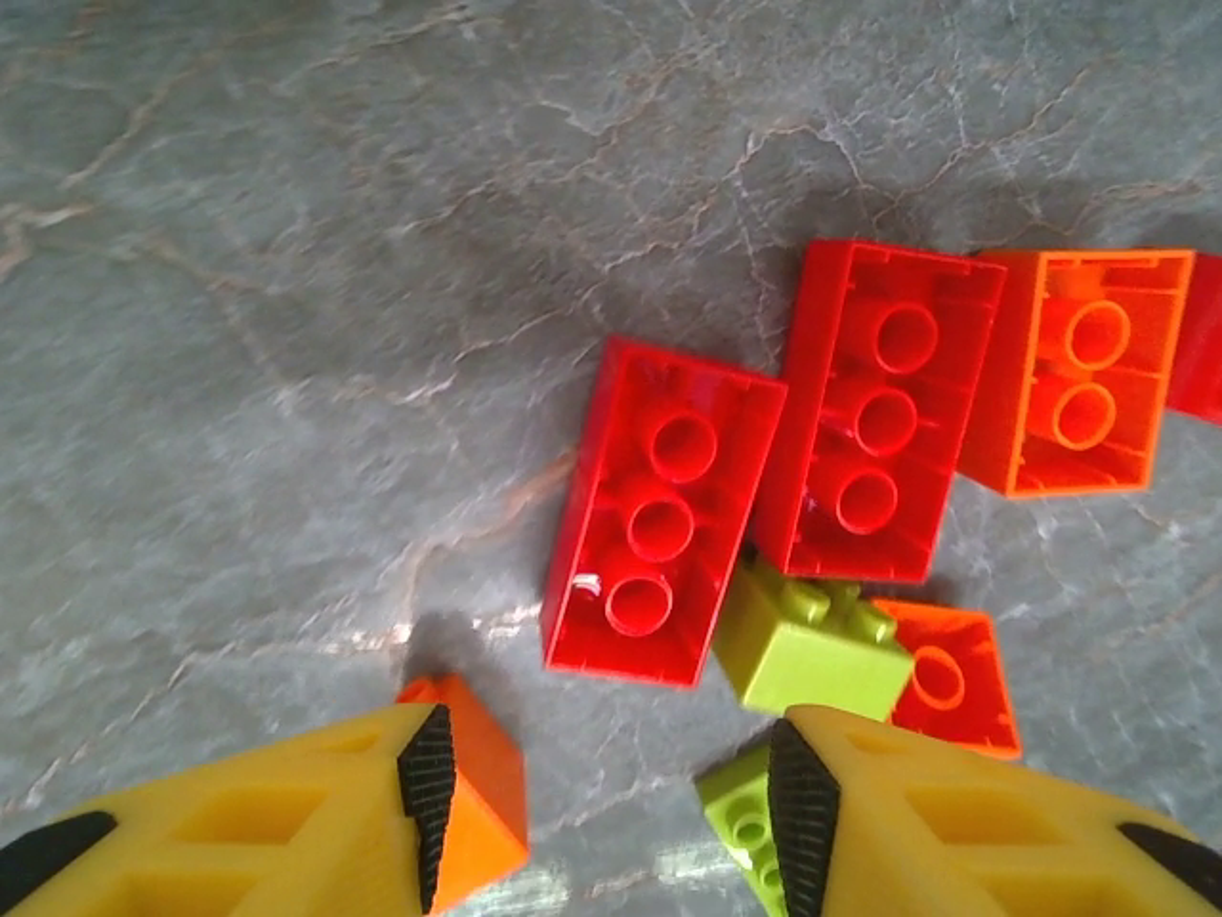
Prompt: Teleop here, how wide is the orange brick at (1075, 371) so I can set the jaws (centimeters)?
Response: 3.6 centimeters

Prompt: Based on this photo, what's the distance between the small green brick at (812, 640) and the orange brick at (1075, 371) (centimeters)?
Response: 7.6 centimeters

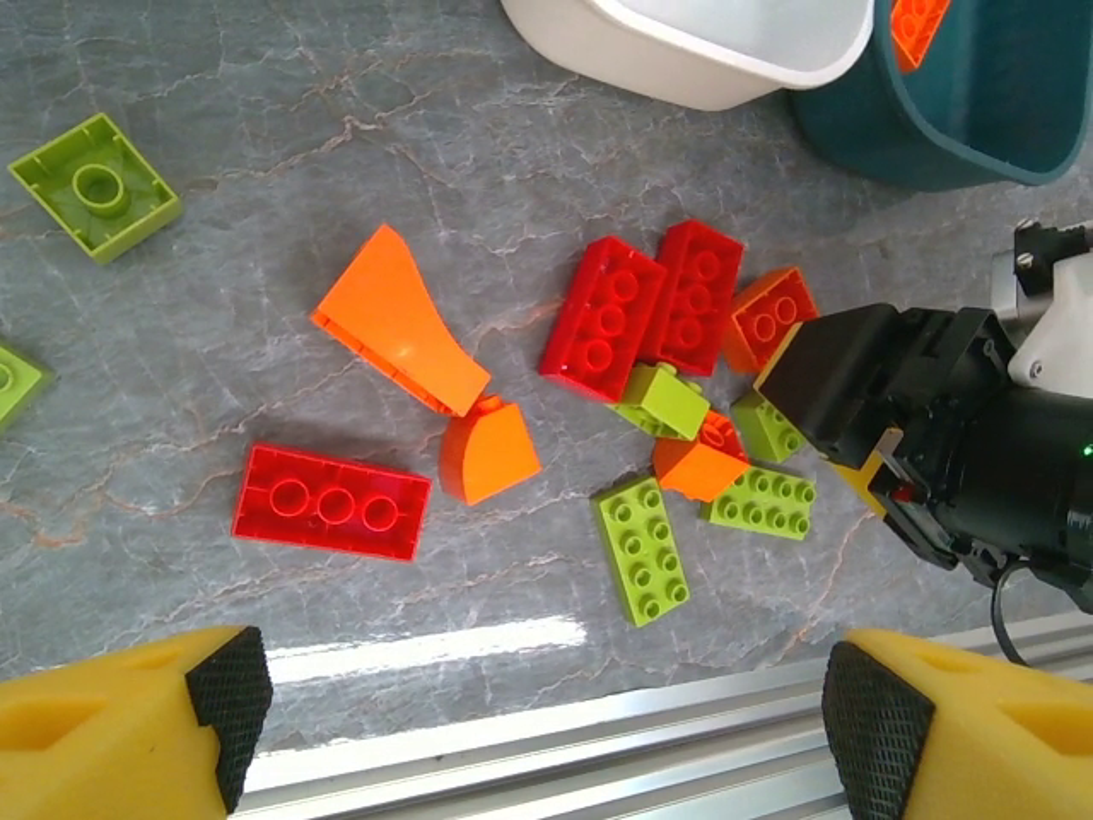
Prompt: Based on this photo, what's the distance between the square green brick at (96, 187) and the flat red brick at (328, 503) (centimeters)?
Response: 12.4 centimeters

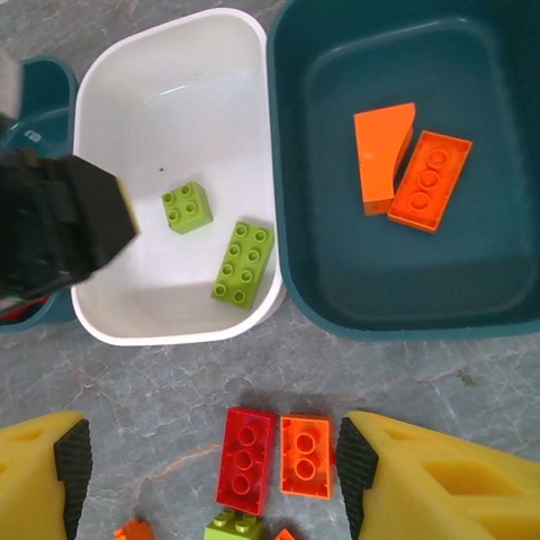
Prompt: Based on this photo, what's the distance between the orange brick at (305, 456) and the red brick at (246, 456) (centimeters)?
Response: 4.1 centimeters

